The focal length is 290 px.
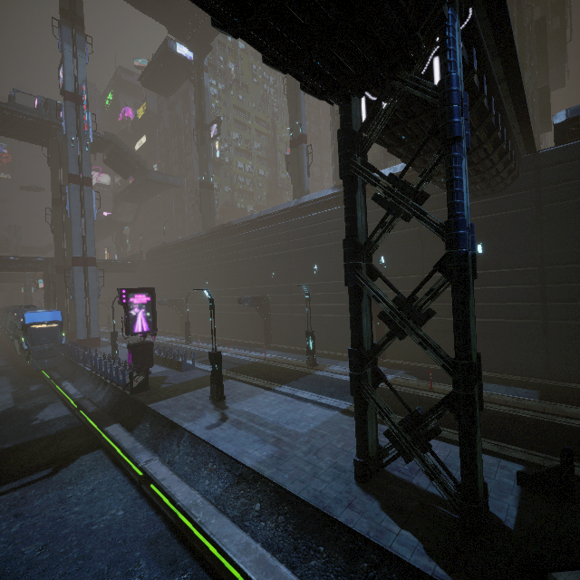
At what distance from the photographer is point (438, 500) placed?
717 cm

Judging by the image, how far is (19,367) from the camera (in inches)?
1161

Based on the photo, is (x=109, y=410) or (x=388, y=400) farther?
(x=109, y=410)

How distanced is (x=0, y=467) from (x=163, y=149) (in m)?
70.1

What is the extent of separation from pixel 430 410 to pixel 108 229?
86099mm

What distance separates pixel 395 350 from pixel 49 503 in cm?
1937

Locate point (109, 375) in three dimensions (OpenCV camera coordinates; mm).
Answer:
(-12157, 5759, 19500)

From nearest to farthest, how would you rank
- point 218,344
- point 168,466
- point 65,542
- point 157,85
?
point 65,542 < point 168,466 < point 218,344 < point 157,85

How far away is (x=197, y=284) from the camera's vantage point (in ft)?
130

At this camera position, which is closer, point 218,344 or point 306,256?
point 306,256

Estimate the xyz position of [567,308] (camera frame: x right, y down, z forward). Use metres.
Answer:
(13.92, 0.93, 14.53)

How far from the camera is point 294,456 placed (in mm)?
9391

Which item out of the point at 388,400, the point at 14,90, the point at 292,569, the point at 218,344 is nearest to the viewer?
the point at 292,569

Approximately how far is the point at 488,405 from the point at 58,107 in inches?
2396

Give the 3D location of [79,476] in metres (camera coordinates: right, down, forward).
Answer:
(-7.78, 6.88, 10.71)

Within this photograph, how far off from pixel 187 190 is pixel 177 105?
19425 millimetres

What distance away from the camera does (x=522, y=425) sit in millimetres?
10625

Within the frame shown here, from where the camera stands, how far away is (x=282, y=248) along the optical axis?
91.8 ft

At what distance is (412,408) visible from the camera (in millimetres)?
12570

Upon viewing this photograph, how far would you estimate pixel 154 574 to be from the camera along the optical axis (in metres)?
6.78

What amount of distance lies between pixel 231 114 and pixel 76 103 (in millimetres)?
35176

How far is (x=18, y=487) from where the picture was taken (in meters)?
10.2

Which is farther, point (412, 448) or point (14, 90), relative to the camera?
point (14, 90)
